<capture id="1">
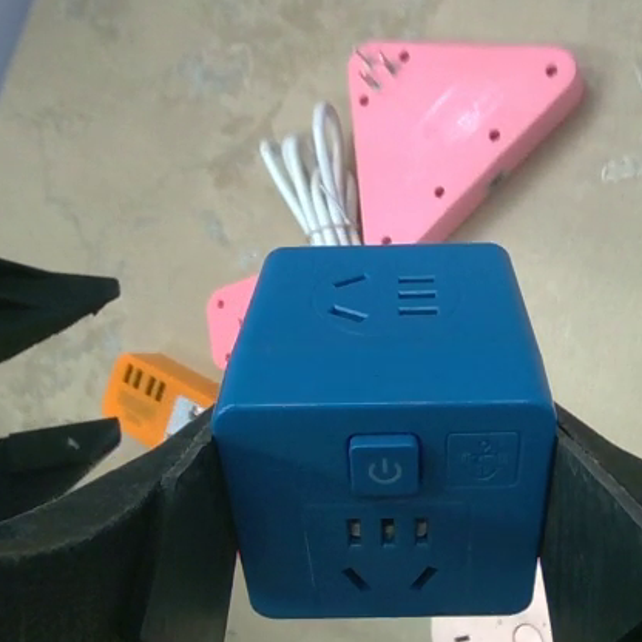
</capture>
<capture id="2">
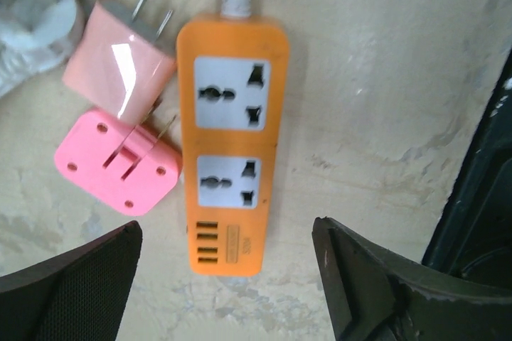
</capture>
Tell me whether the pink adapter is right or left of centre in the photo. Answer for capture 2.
Left.
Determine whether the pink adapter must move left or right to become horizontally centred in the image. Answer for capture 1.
Left.
